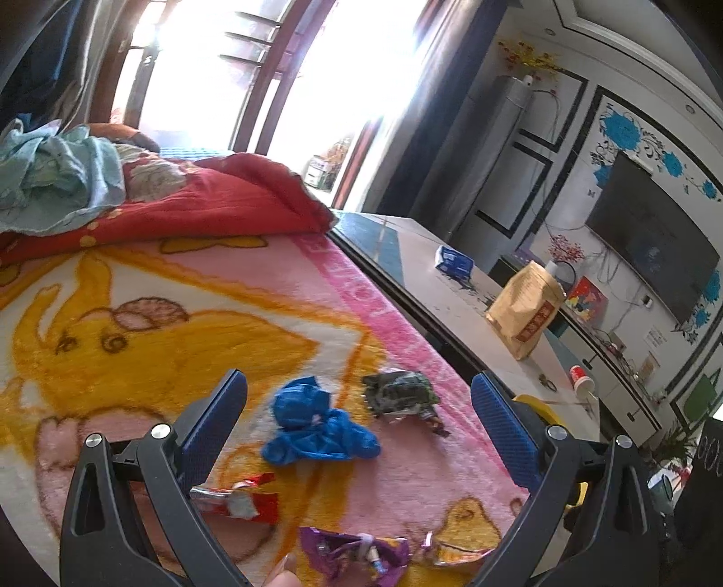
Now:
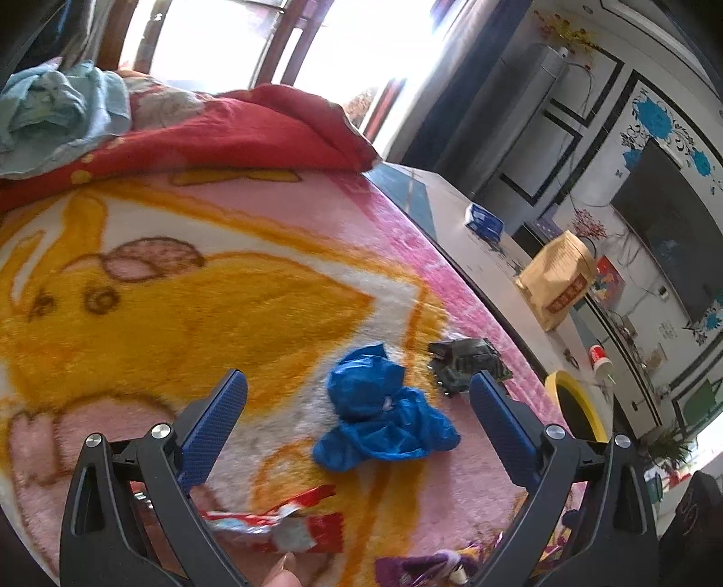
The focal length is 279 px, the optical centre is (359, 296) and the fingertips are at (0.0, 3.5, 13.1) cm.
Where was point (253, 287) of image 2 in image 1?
[224, 337]
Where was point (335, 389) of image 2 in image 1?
[275, 406]
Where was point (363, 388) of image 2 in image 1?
[294, 406]
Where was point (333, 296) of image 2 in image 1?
[285, 342]
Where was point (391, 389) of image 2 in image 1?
[320, 409]
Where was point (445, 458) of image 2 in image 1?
[372, 465]
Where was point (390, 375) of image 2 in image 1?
[318, 398]
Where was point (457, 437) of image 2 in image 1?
[378, 447]
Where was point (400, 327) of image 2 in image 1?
[340, 365]
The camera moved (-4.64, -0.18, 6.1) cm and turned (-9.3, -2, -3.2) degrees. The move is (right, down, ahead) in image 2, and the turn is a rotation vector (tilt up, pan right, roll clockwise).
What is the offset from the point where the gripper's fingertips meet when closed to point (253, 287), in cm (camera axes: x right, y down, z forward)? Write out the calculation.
Same point in image 1: (224, 337)
Lens distortion: too large to triangulate
Depth by eye ≈ 18.6 cm
Right of the camera ≈ -7.5 cm
Down from the camera ≈ -0.6 cm
Offset = (right, down, depth) - fingertips = (-7.5, -0.6, 18.6) - (0.0, 3.5, 13.1) = (-7.5, -4.1, 5.5) cm
Between the fingers? no
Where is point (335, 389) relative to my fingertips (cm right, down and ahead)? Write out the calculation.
Same point in image 1: (275, 406)
Lens distortion: too large to triangulate
Depth by eye ≈ 13.7 cm
Right of the camera ≈ -1.3 cm
Down from the camera ≈ 4.8 cm
Offset = (right, down, depth) - fingertips = (-1.3, 4.8, 13.7) - (0.0, 3.5, 13.1) = (-1.3, 1.3, 0.6) cm
Between the fingers? maybe
